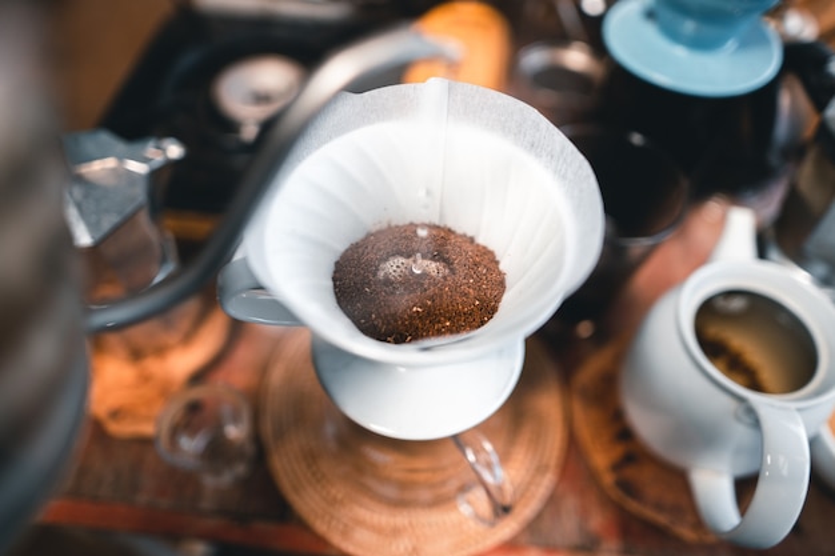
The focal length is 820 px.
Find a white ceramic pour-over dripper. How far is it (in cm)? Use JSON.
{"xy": [427, 186], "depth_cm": 30.3}
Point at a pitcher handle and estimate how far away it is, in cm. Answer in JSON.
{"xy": [770, 484], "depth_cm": 30.4}
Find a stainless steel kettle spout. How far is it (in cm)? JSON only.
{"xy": [270, 167], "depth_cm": 24.6}
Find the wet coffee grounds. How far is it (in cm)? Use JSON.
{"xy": [418, 283], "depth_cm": 29.2}
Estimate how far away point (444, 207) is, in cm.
30.4
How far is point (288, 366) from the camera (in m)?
0.439
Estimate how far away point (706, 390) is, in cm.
34.3
